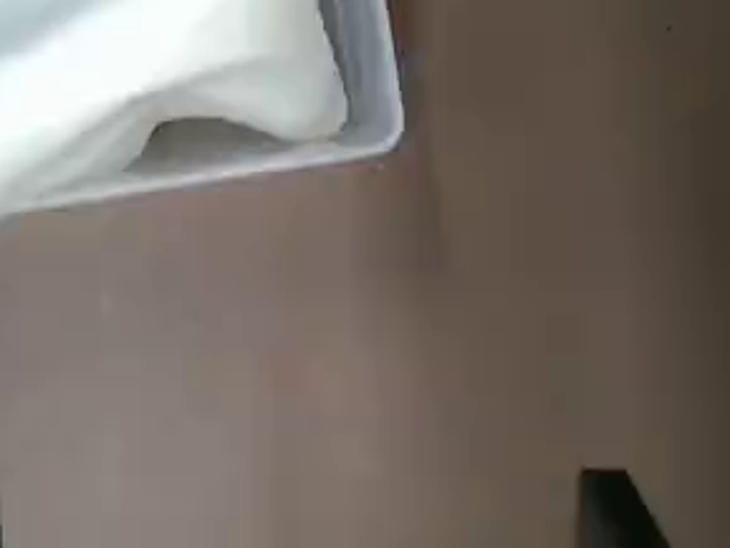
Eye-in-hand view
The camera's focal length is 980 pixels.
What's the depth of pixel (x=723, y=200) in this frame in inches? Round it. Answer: 22 inches
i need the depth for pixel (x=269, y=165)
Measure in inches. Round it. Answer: 18 inches
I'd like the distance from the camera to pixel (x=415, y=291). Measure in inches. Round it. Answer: 22 inches
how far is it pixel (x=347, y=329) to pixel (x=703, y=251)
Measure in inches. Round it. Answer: 8 inches
